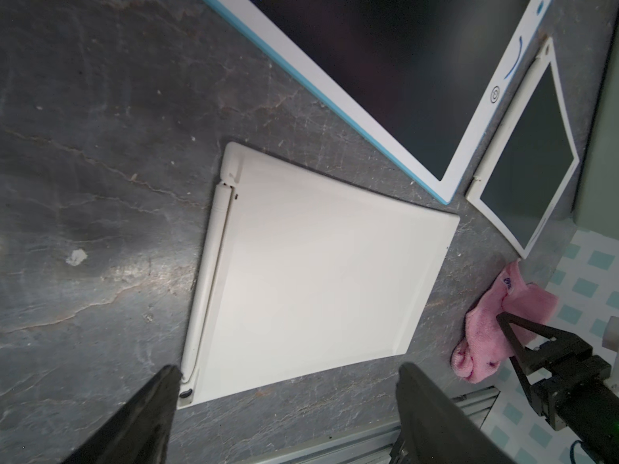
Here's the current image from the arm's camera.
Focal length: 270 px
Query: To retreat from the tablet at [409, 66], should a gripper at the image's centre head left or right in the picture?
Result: left
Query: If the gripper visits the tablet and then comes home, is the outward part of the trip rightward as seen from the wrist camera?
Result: yes
